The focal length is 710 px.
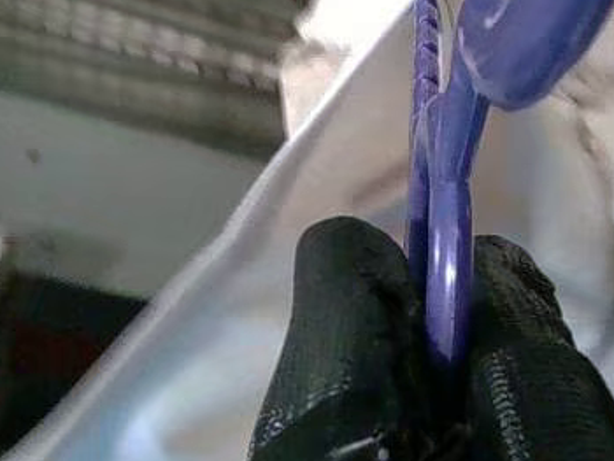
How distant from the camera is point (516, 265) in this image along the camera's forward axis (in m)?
0.08

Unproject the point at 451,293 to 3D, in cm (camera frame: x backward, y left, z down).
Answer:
(-7.2, -1.5, 0.6)

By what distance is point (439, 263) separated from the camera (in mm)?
73

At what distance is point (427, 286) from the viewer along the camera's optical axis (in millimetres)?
74

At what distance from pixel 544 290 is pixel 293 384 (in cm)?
3.2

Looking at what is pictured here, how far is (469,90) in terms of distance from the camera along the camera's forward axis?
6.5 centimetres

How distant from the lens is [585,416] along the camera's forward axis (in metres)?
0.06

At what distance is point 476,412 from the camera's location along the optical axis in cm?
6.5

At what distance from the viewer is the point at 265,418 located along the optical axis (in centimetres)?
6.6

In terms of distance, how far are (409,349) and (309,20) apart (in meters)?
0.38

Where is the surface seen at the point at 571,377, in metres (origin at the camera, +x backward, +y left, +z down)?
(-0.064, -0.024, 0.013)

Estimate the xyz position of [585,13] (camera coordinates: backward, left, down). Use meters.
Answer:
(-0.049, -0.020, -0.016)

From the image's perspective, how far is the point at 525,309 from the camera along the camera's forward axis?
2.84 inches

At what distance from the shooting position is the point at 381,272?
2.89 inches
